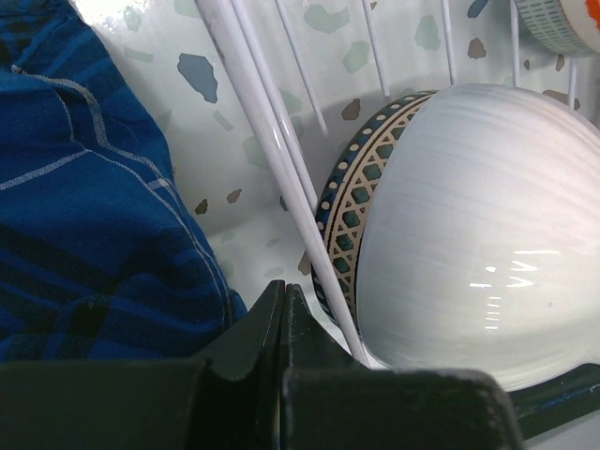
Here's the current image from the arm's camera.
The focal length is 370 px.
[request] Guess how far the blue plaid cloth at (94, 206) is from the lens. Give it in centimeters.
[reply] Somewhere near 9.4 centimeters.
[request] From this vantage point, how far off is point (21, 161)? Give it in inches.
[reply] 4.0 inches, roughly.
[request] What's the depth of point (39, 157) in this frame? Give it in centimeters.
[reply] Point (39, 157) sits about 10.6 centimeters away.
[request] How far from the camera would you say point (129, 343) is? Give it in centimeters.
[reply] It's about 8.6 centimeters away.
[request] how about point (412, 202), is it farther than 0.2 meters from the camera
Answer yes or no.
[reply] No.
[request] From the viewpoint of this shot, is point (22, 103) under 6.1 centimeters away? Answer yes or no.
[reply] No.
